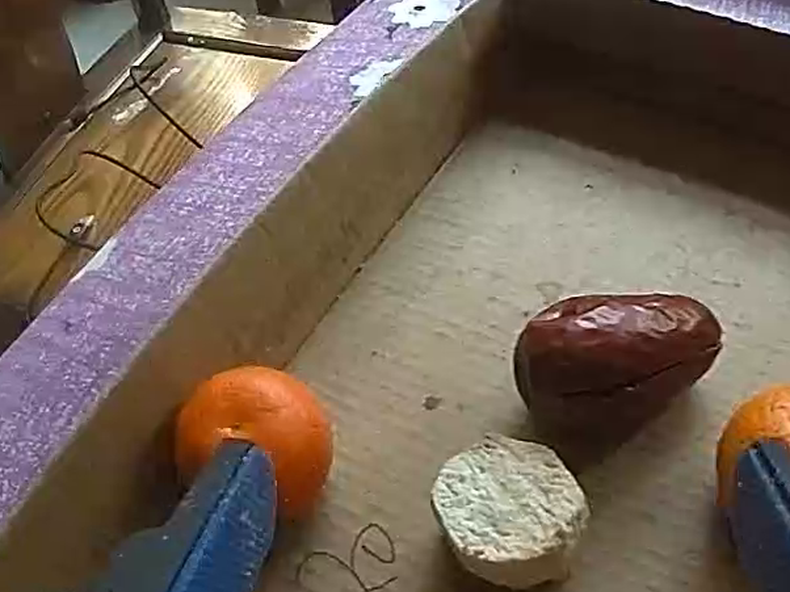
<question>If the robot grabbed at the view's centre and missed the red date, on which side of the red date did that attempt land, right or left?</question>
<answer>Left</answer>
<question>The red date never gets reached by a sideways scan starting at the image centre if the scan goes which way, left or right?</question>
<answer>Left</answer>
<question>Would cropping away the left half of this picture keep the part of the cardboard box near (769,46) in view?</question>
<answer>Yes</answer>
